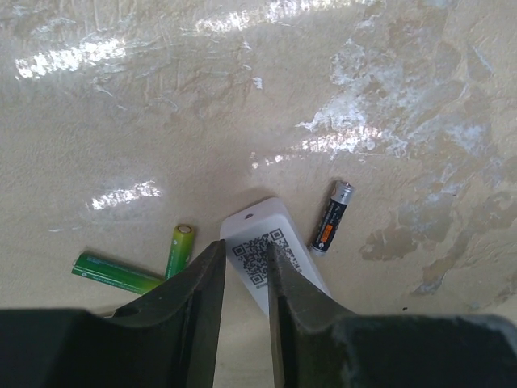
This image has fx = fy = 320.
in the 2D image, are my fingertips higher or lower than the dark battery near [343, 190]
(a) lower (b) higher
a
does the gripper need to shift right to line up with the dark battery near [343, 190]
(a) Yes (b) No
a
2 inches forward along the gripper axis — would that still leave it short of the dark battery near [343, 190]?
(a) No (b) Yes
a
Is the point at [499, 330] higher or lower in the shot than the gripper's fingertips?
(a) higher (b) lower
b
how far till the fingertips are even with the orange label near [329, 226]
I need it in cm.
1.8 centimeters.
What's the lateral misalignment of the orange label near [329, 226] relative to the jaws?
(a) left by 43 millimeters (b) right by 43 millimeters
b
